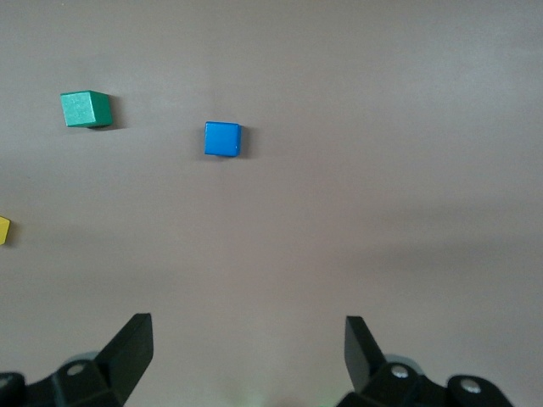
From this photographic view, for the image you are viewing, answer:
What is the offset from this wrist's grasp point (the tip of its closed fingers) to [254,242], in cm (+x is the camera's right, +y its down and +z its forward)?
(-2.2, 0.5, 41.1)

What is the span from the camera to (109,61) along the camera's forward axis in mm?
529

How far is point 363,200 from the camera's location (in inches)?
21.72

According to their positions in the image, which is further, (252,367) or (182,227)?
(252,367)

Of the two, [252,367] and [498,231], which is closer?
[498,231]

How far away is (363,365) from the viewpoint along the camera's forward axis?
118 mm

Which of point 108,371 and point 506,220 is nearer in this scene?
point 108,371

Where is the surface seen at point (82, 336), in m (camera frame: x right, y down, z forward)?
(-0.368, 0.253, 0.627)

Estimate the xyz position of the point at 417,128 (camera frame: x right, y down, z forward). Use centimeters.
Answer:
(23.2, -12.3, 52.6)

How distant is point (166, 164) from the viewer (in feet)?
1.828

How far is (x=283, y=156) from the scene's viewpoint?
0.545 m

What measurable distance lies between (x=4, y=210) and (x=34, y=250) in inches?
3.43

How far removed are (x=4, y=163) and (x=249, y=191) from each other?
433mm

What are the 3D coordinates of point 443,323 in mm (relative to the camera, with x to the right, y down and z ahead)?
(305, 214, 586)

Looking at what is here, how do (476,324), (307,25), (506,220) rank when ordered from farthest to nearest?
(476,324)
(506,220)
(307,25)

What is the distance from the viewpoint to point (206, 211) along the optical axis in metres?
0.569

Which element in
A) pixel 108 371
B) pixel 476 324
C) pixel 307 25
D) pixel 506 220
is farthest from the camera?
pixel 476 324

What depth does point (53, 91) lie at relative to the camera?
0.543 meters

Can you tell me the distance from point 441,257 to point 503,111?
255mm

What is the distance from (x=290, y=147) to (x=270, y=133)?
40 mm

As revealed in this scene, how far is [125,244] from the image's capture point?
58.8cm

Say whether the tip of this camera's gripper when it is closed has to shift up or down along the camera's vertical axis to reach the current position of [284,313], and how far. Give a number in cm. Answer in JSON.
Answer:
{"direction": "down", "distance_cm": 13.8}

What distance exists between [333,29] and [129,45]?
1.064 feet

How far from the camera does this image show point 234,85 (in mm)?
527

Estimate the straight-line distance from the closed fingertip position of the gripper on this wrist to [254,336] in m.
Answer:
0.482

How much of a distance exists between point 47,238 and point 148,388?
34.7 centimetres

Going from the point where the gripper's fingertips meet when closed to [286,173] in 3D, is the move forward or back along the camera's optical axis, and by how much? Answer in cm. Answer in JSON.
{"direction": "forward", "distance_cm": 38.6}
